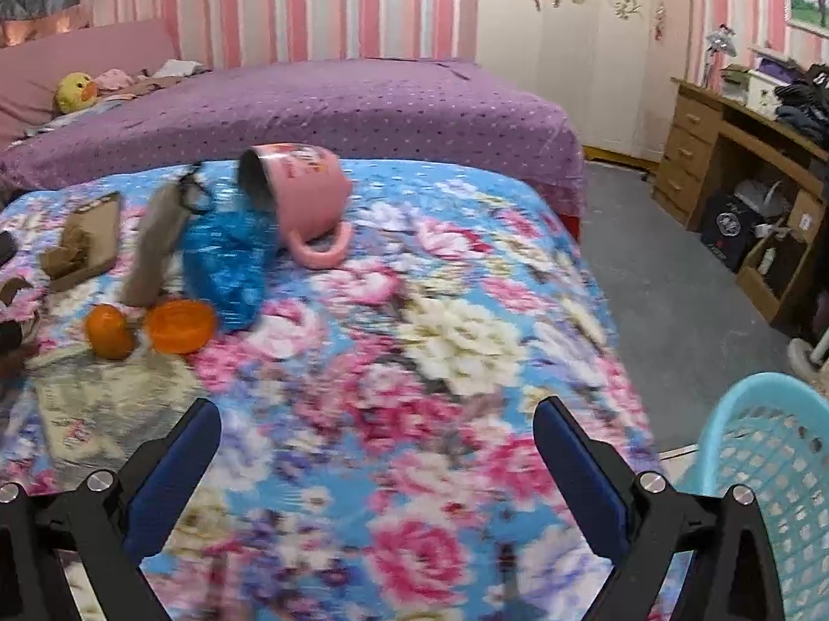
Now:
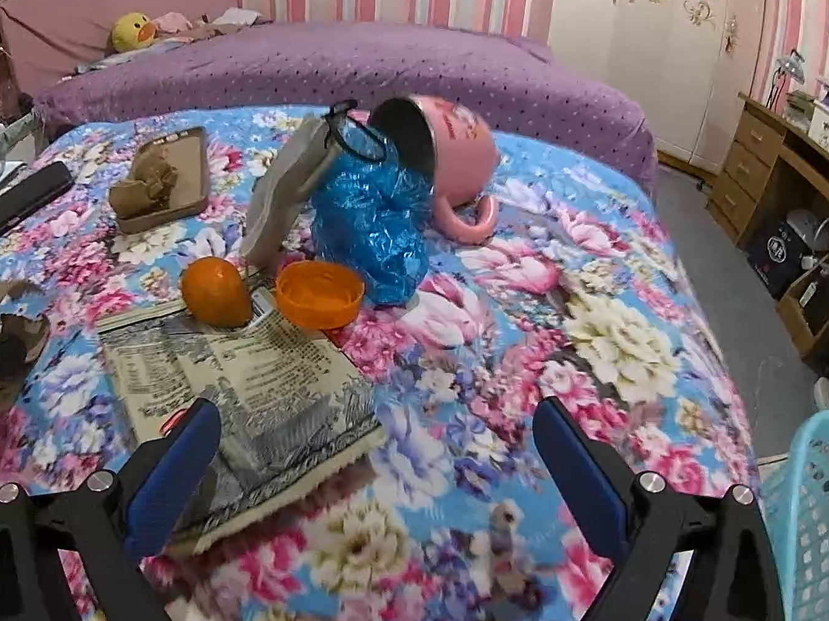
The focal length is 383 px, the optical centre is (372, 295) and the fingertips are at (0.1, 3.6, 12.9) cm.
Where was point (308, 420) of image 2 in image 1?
[158, 421]
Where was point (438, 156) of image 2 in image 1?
[277, 196]
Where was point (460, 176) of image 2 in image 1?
[305, 210]
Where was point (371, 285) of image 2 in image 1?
[221, 314]
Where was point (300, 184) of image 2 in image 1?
[165, 238]
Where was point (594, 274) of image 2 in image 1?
[440, 278]
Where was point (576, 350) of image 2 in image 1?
[403, 351]
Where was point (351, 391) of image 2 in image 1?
[192, 398]
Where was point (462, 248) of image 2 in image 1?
[314, 273]
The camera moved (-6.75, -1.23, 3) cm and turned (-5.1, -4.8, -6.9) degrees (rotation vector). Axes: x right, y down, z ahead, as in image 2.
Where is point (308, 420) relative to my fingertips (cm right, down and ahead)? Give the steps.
In image 1: (158, 421)
Lens distortion: too large to triangulate
Depth by eye ≈ 13.0 cm
Right of the camera ≈ -2.3 cm
Down from the camera ≈ 4.5 cm
Offset = (right, down, depth) - fingertips = (-2.3, 4.5, 13.0) - (0.1, 3.6, 12.9) = (-2.4, 0.9, 0.1) cm
Is that point where the fingertips would close? maybe
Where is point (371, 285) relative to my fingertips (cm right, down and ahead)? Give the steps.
In image 1: (221, 314)
Lens distortion: too large to triangulate
Depth by eye ≈ 17.9 cm
Right of the camera = (x - centre x) × depth / focal length = (371 - 372) × 17.9 / 383 = 0.0 cm
Down from the camera = (y - centre y) × depth / focal length = (285 - 295) × 17.9 / 383 = -0.5 cm
Offset = (right, down, depth) - fingertips = (0.0, -0.5, 17.9) - (0.1, 3.6, 12.9) = (-0.1, -4.1, 5.0) cm
Is that point where the fingertips would close? no
